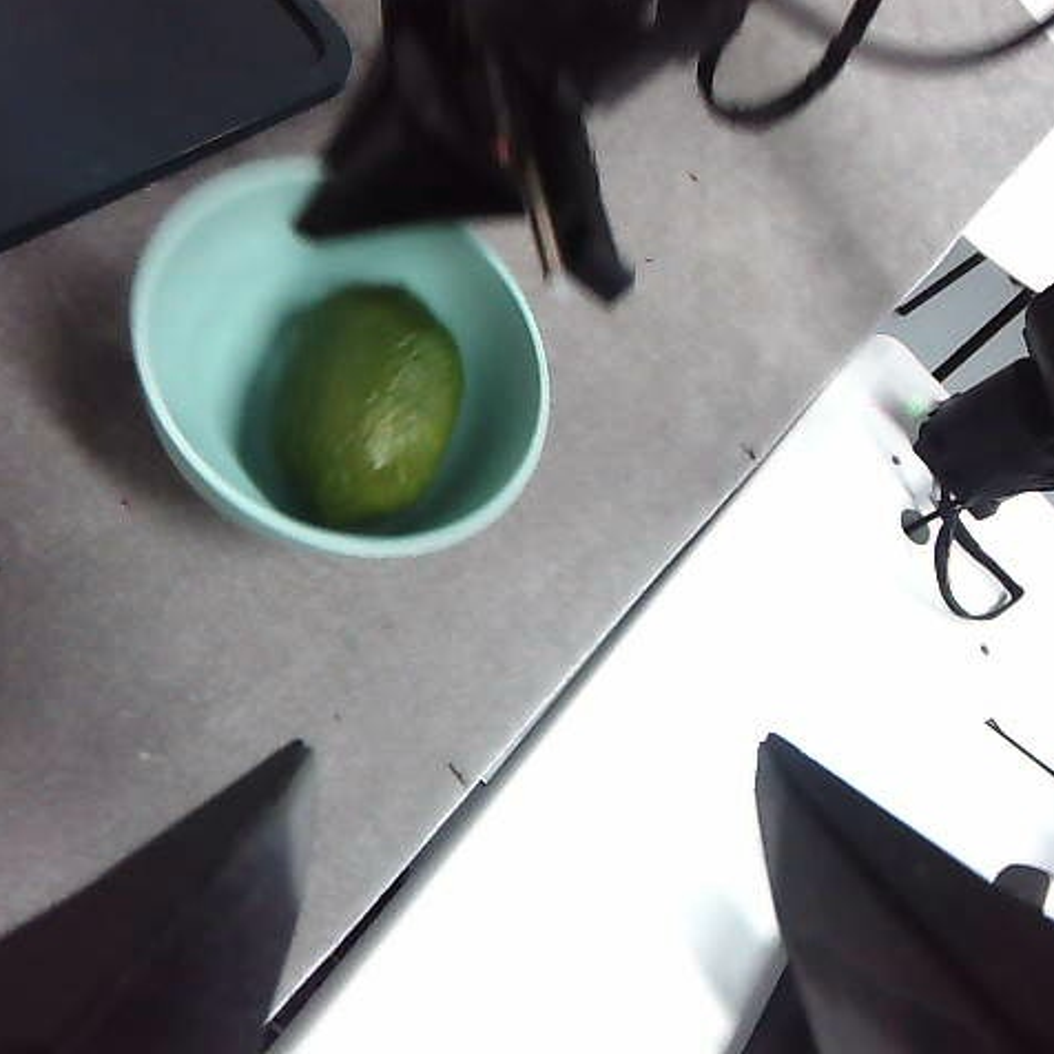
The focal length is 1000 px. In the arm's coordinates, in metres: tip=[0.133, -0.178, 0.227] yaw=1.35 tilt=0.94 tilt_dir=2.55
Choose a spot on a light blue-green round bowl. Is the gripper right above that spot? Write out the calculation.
Light blue-green round bowl: at (215, 257)
Where the gripper would land: (225, 946)
Offset right in the picture ≈ -0.041 m
Offset up in the picture ≈ 0.188 m
Picture right, in the arm's axes = (cos(yaw), sin(yaw)) = (cos(1.35), sin(1.35)) = (0.219, 0.976)
Picture up, in the arm's axes = (-sin(yaw), cos(yaw)) = (-0.976, 0.219)
Move = offset right × picture right + offset up × picture up = -0.041 × (0.219, 0.976) + 0.188 × (-0.976, 0.219) = (-0.192, 0.001) m
Goal = tip + move = (0.133, -0.178) + (-0.192, 0.001) = (-0.059, -0.177) m
Distance to move = √((-0.192)² + 0.001²) = 0.192 m
Lined up (within 0.02 m)? 0.192 ≥ 0.02, so no
